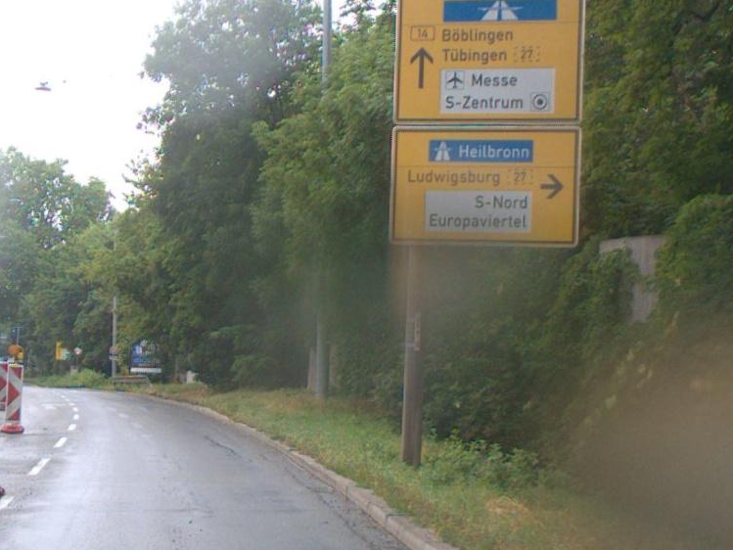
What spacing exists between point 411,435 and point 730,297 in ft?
31.6

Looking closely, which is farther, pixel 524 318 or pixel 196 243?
pixel 196 243

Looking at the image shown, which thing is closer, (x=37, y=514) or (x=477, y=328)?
(x=37, y=514)

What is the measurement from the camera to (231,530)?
44.9 feet

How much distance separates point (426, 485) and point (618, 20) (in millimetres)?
9530

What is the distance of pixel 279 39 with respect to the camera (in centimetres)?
5069

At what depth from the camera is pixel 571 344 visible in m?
24.3

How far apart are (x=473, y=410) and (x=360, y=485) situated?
9.09 m

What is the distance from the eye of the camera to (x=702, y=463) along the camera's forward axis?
15530 millimetres

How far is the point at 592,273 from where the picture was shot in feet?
79.6

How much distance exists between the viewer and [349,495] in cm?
1687

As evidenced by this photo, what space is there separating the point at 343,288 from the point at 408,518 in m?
16.1

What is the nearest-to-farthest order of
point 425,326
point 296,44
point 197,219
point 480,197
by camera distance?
1. point 480,197
2. point 425,326
3. point 296,44
4. point 197,219

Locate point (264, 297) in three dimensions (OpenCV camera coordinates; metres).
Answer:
(-3.03, 0.62, 46.84)

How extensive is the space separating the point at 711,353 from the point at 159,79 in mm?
38164

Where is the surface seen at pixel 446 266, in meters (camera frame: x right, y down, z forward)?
(1.48, -0.14, 29.55)

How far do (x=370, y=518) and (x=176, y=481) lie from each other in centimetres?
438

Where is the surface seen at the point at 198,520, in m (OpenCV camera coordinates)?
(-1.52, 2.12, 14.21)

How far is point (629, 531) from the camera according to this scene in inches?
532

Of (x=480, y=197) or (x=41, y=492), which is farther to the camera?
(x=480, y=197)

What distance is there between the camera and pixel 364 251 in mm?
30708

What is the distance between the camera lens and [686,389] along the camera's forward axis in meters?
16.8

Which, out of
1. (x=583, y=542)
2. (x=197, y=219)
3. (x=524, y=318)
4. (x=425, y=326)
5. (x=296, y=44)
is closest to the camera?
(x=583, y=542)
